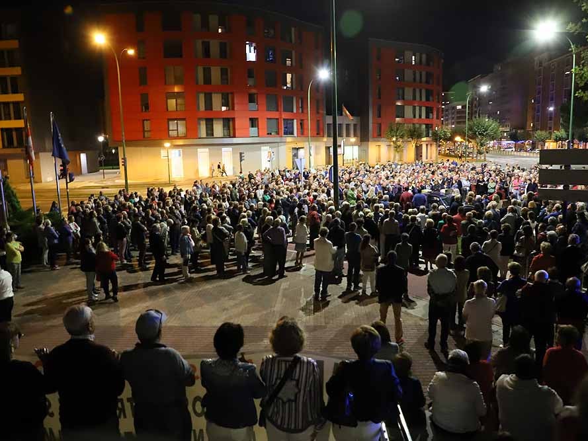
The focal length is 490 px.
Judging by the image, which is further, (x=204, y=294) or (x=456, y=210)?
(x=456, y=210)

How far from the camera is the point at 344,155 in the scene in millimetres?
77535

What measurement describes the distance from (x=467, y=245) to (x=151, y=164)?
44969 mm

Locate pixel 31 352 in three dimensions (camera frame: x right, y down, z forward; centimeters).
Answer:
(-444, 224, 824)

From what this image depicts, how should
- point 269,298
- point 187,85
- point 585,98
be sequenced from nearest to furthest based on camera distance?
point 269,298
point 585,98
point 187,85

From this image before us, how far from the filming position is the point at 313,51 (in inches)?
2523

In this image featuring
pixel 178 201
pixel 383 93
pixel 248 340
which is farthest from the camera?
pixel 383 93

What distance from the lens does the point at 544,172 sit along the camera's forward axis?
9737 millimetres

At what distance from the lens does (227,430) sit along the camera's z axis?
392cm

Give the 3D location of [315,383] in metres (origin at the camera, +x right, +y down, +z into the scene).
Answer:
(0.17, 1.28, 3.83)

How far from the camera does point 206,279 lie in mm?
12795

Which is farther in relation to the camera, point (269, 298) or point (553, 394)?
point (269, 298)

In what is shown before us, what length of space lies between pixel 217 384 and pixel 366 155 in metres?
76.9

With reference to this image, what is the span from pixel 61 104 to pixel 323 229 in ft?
187

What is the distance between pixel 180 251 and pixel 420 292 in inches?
238

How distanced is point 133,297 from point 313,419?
8450 mm

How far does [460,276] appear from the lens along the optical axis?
857 centimetres

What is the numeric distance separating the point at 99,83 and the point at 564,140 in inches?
2701

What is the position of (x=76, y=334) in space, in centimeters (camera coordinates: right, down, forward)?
(-176, 93, 395)

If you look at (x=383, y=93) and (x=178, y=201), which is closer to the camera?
(x=178, y=201)

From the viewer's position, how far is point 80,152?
62033 millimetres

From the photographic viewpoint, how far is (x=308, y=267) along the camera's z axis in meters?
14.0

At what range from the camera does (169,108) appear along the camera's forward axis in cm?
5138
